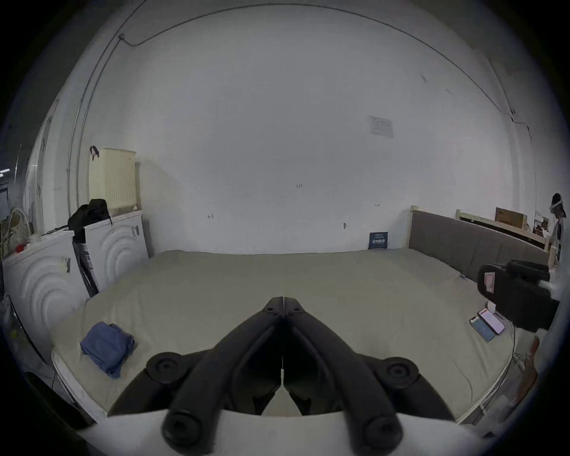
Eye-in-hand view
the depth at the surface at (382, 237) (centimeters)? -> Approx. 120.9 cm
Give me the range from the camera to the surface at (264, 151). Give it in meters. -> Approx. 1.056 m
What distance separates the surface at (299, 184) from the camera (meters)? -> Approx. 1.113 m
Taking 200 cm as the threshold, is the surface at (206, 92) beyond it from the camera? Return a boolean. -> False
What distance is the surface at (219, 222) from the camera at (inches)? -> Approx. 45.3 in
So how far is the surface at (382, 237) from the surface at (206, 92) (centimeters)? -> Approx. 180.4 cm
